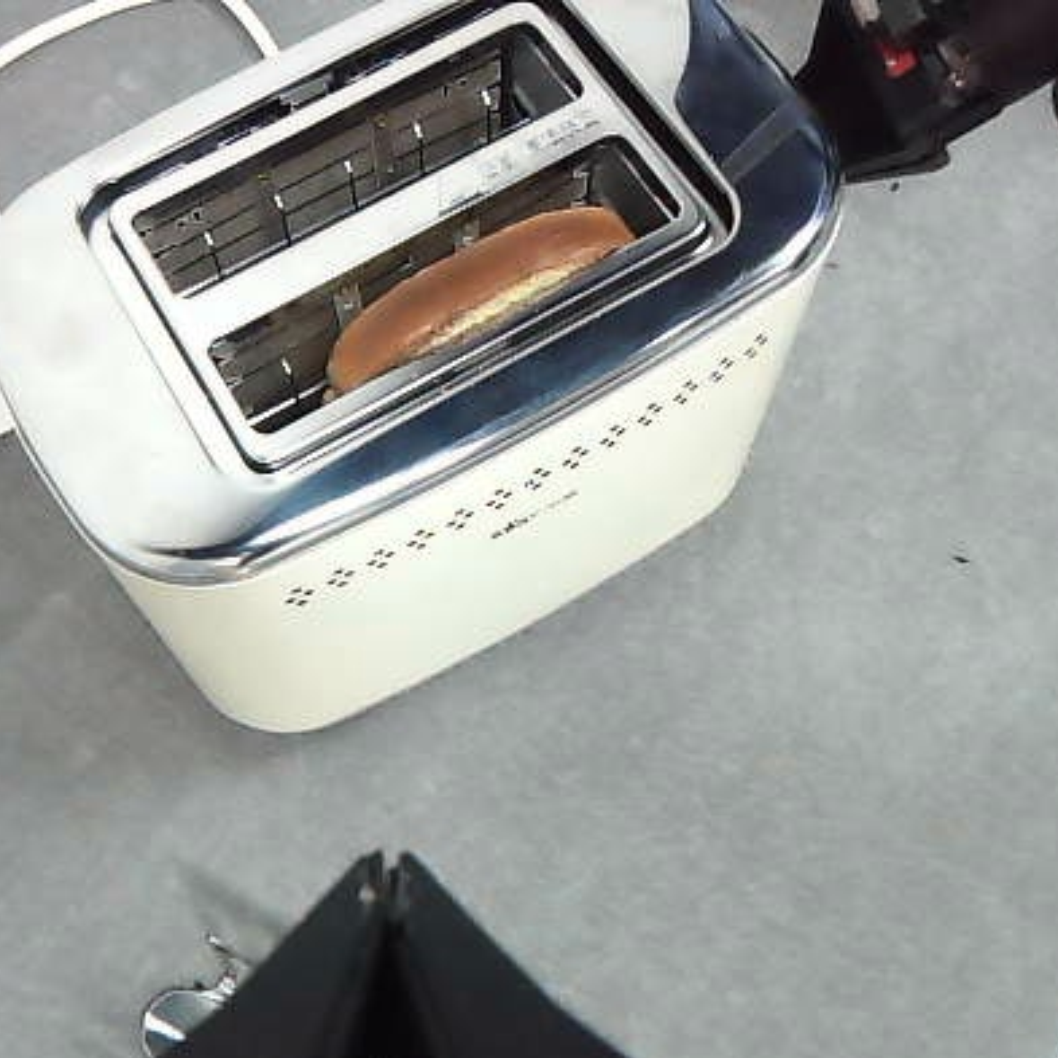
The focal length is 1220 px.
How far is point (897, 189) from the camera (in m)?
0.56
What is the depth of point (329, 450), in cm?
33.1
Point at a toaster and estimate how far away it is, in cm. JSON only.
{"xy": [321, 545], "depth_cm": 33.7}
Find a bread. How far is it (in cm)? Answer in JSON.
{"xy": [464, 294], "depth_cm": 33.6}
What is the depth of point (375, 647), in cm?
41.9
